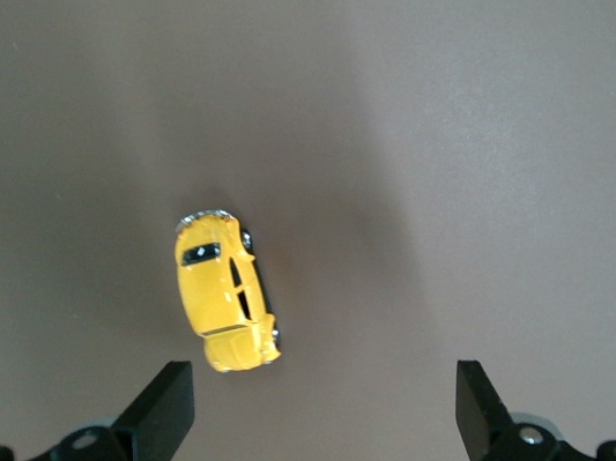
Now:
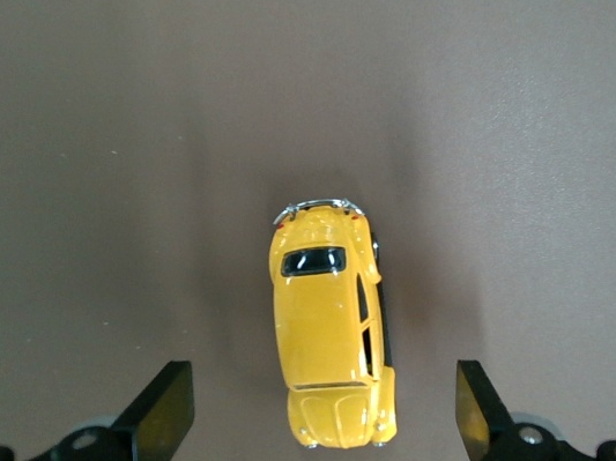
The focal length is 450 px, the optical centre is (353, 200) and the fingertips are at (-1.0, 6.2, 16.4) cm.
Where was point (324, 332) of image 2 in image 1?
[213, 297]
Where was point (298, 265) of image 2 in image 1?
[192, 257]
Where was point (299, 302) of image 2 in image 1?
[196, 281]
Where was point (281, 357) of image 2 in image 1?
[189, 316]
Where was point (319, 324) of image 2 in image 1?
[210, 292]
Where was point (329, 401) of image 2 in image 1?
[227, 340]
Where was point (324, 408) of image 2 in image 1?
[225, 345]
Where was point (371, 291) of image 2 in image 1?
[244, 266]
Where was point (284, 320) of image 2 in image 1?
[188, 294]
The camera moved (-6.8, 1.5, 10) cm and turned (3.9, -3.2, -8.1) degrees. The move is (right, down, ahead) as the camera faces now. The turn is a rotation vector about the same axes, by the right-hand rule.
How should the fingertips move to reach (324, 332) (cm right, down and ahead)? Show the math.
Same point in image 1: (213, 297)
Lens distortion: small
With the camera's turn undone = (213, 297) rotated by (-3.9, 3.2, 8.1) degrees = (224, 309)
Disparity in x = 224 − 324 = -100 px
Pixels from centre = 224 − 353 = -129 px
Depth = (focal length × move right − pixels from centre × move ahead) ÷ disparity = (450 × (-6.8) − (-129) × 10) ÷ (-100) = (-3060 − (-1290)) ÷ (-100) = -1770 ÷ (-100) = 17.7 cm
Right of the camera = (x − centre x) × depth ÷ focal length = (324 − 353) × 17.7 ÷ 450 = -1.1 cm
Down from the camera = (y − centre y) × depth ÷ focal length = (332 − 200) × 17.7 ÷ 450 = 5.2 cm
Offset = (right, down, depth) − fingertips = (-1.1, 5.2, 17.7) − (-1.0, 6.2, 16.4) = (-0.1, -1.0, 1.3) cm
Between the fingers? maybe
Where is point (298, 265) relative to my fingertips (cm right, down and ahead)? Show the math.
Same point in image 1: (192, 257)
Lens distortion: small
With the camera's turn undone = (192, 257) rotated by (-3.9, 3.2, 8.1) degrees = (210, 266)
Disparity in x = 210 − 298 = -88 px
Pixels from centre = 210 − 353 = -143 px
Depth = (focal length × move right − pixels from centre × move ahead) ÷ disparity = (450 × (-6.8) − (-143) × 10) ÷ (-88) = (-3060 − (-1430)) ÷ (-88) = -1630 ÷ (-88) = 18.5 cm
Right of the camera = (x − centre x) × depth ÷ focal length = (298 − 353) × 18.5 ÷ 450 = -2.3 cm
Down from the camera = (y − centre y) × depth ÷ focal length = (265 − 200) × 18.5 ÷ 450 = 2.7 cm
Offset = (right, down, depth) − fingertips = (-2.3, 2.7, 18.5) − (-1.0, 6.2, 16.4) = (-1.3, -3.5, 2.1) cm
Between the fingers? no
